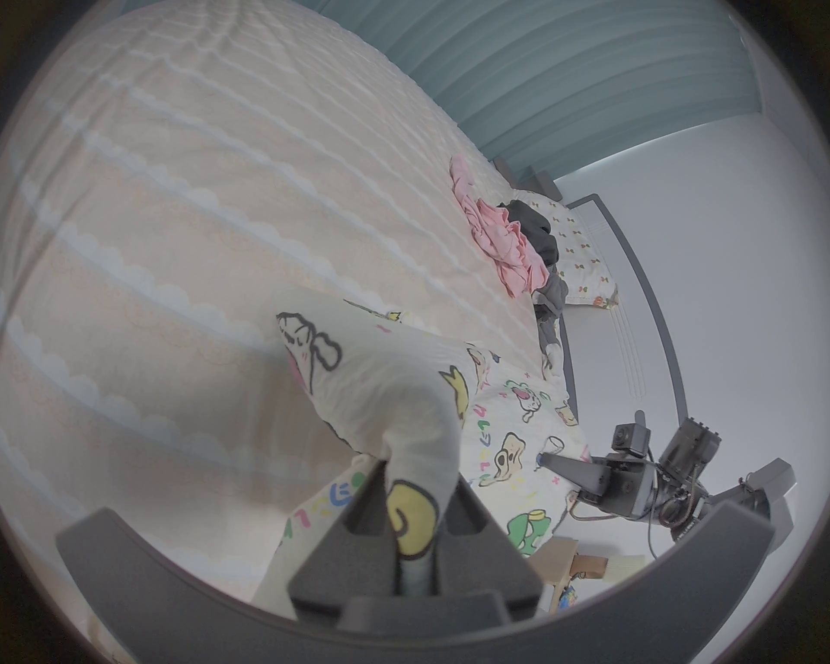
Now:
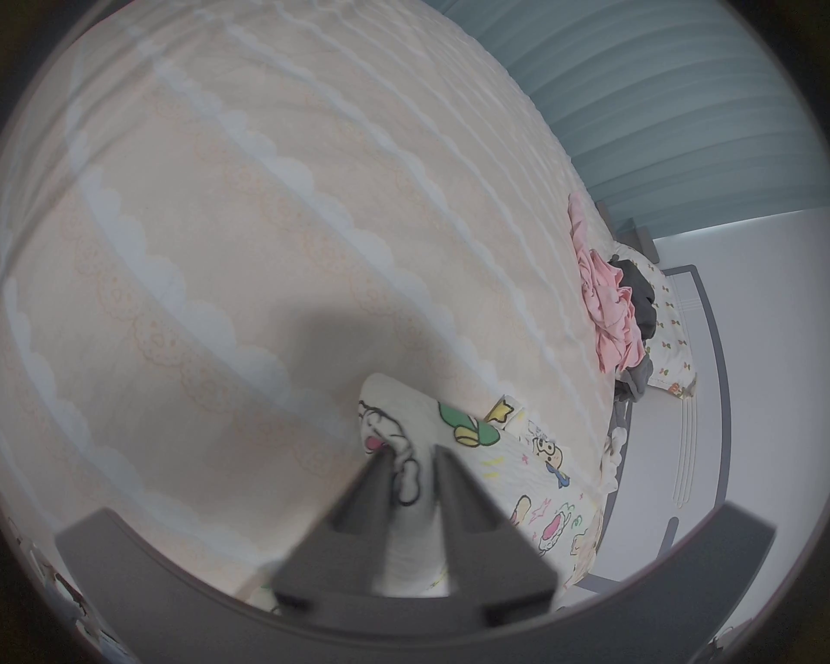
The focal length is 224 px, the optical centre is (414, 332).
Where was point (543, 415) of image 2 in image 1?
[443, 330]
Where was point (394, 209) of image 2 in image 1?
[275, 203]
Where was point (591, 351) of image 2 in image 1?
[492, 281]
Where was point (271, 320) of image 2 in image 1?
[209, 285]
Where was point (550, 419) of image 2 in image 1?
[455, 334]
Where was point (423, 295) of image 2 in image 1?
[305, 253]
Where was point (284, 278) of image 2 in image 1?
[212, 260]
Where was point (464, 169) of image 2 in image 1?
[329, 161]
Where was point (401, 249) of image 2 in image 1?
[284, 227]
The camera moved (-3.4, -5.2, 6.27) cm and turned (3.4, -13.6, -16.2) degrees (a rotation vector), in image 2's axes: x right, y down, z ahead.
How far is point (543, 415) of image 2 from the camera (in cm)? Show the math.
In image 1: (443, 330)
Lens distortion: too large to triangulate
Depth by eye ≈ 20.5 cm
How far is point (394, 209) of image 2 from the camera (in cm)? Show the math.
In image 1: (275, 203)
Lens distortion: too large to triangulate
Depth by eye ≈ 12.5 cm
